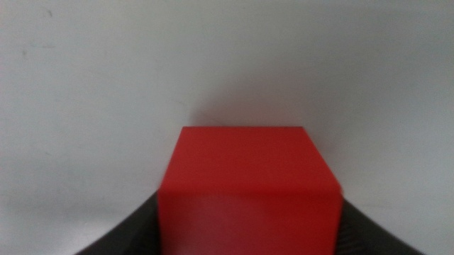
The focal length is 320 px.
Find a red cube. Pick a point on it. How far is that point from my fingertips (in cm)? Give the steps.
Where the fingertips would meet: pixel (242, 215), depth ≈ 11.9 cm
Red cube: pixel (247, 180), depth ≈ 9.0 cm
Ahead = object depth - fingertip depth = 9.0 - 11.9 = -2.9 cm
Right of the fingertips ≈ 0.0 cm
Down from the fingertips ≈ -1.8 cm
Total distance = sqrt(ahead^2 + right^2 + down^2) = sqrt((-2.9)^2 + 0.0^2 + (-1.8)^2) = 3.4 cm
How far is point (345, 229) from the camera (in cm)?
9.2
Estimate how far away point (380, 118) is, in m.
0.132
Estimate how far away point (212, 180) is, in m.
0.089
